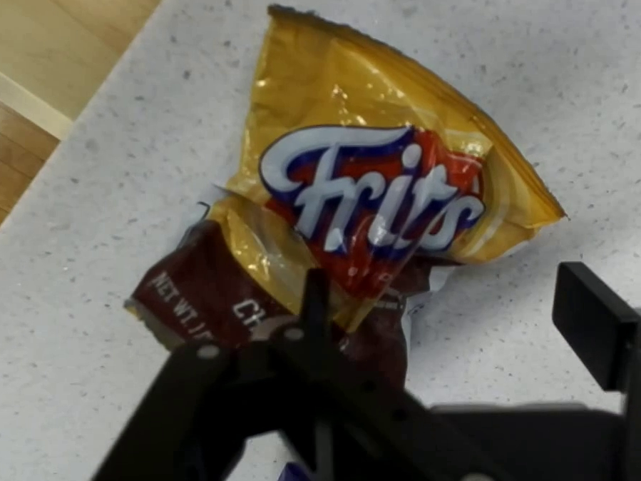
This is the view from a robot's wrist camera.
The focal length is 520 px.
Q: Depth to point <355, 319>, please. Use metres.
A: That's 0.160 m.
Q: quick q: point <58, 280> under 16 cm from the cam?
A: no
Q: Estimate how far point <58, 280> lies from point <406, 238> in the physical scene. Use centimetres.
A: It comes to 14.2 cm.
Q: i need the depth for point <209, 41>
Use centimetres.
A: 15.6 cm from the camera.
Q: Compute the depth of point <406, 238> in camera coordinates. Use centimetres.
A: It's about 15.0 cm away.
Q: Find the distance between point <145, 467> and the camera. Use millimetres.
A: Roughly 84 mm.
